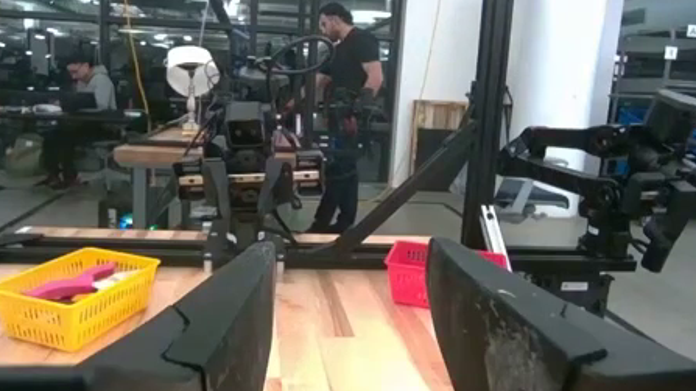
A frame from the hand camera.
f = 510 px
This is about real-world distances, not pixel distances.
d(the point at x=19, y=31, the point at x=2, y=97)	57 centimeters
the point at x=333, y=240 / the point at x=122, y=41 distance	406 centimeters
the point at x=517, y=341 distance to camera	7 centimeters
est. distance the point at x=39, y=153 to the point at x=573, y=287	453 centimeters
estimated depth of the point at x=39, y=153	417 centimeters
camera-to-point at x=333, y=240 distance	82 centimeters
measured depth of the point at x=573, y=287	87 centimeters
the point at x=2, y=97 depth (from camera)	399 centimeters
